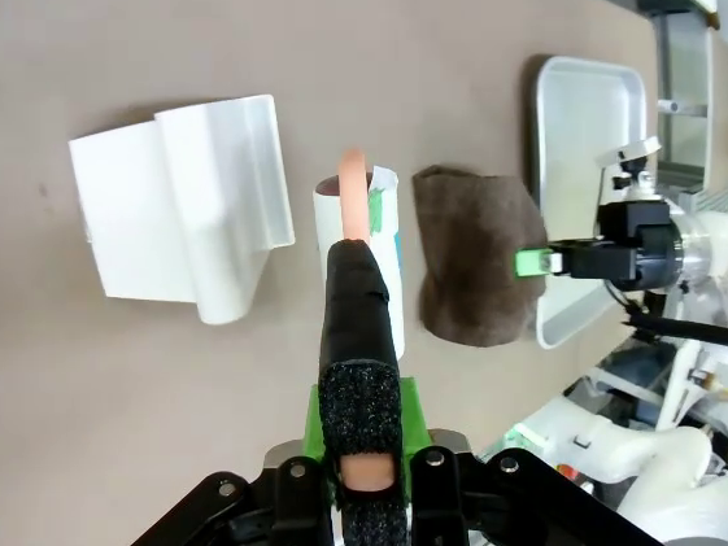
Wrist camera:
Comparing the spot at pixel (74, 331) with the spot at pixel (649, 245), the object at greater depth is the spot at pixel (649, 245).
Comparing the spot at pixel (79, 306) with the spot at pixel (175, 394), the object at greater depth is the spot at pixel (175, 394).
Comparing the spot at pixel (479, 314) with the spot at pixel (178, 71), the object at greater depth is the spot at pixel (479, 314).
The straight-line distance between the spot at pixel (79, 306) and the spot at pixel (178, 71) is sixteen centimetres.
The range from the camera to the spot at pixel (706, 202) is one hundred fifty-six centimetres.
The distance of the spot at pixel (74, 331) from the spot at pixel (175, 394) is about nine centimetres.
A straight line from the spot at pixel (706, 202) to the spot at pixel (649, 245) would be one hundred sixty-seven centimetres long.
